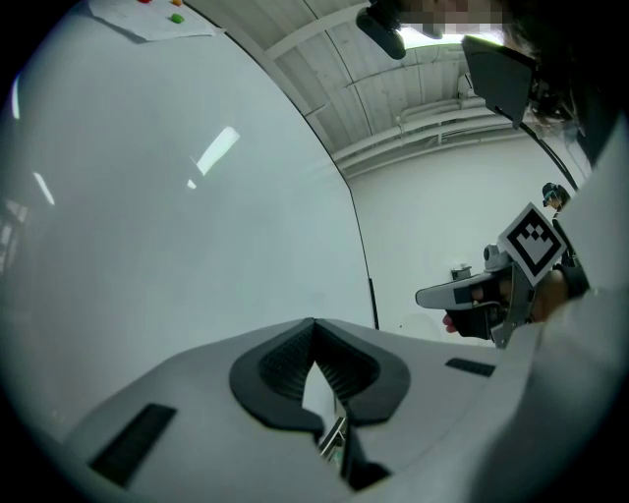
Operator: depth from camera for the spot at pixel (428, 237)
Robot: 138 cm
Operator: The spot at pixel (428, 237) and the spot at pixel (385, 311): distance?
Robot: 94 cm
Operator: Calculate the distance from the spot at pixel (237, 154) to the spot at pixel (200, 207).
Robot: 10 cm
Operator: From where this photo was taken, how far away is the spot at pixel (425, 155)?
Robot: 154 cm
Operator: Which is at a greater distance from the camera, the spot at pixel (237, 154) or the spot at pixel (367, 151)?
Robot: the spot at pixel (367, 151)
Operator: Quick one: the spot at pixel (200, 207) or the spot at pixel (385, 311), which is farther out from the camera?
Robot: the spot at pixel (385, 311)
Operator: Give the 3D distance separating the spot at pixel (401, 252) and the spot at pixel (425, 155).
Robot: 143 cm
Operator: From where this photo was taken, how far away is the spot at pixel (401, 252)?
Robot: 150 cm
